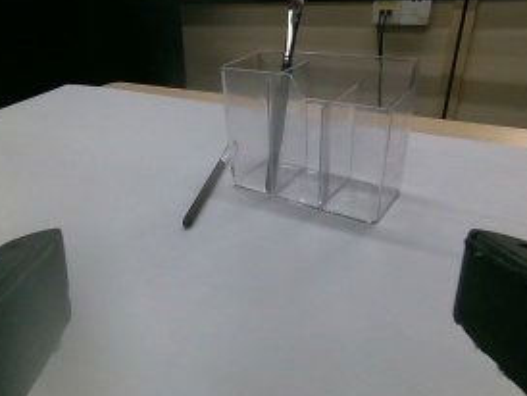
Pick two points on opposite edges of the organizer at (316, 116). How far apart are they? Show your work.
True size ≈ 11.7 cm
Opposite edges: (311, 207), (321, 53)
Size in the image = √((321 − 311)² + (207 − 53)²) = 154 px
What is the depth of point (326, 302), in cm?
23.7
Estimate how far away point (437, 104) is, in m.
1.408
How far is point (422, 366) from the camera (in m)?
0.197
